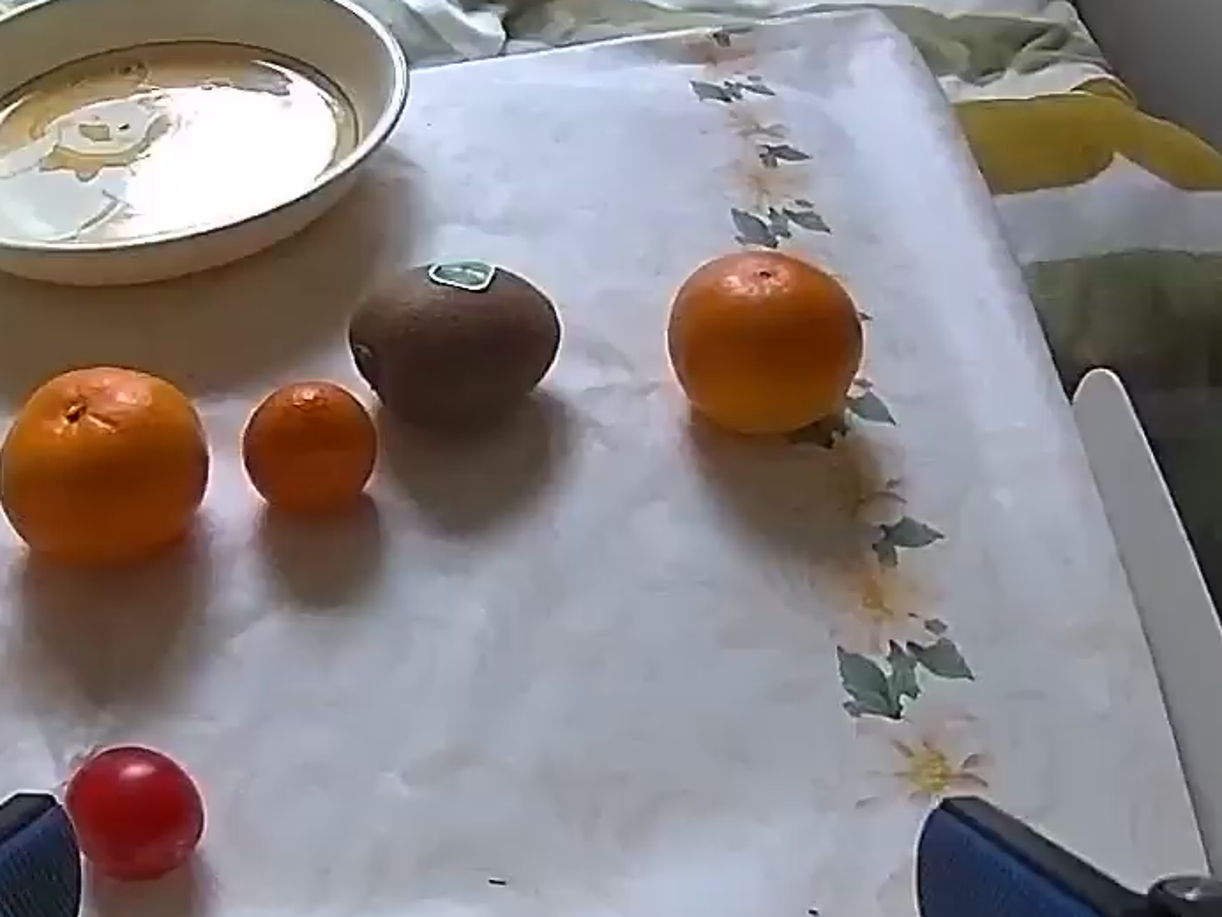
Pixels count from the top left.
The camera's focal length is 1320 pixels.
If the smaller orange at (x=308, y=442) were pushed directly away from the top orange at (x=758, y=331), would it move to the right or left in the image?
Left.
If a cursor that belongs on the smaller orange at (x=308, y=442) sat on the top orange at (x=758, y=331) instead, which way would it be off, right or left?
Right.
If a spotlight crossed the photo starting at the right edge, would it light the bowl at (x=131, y=131) after or before lighting the centre?
After.
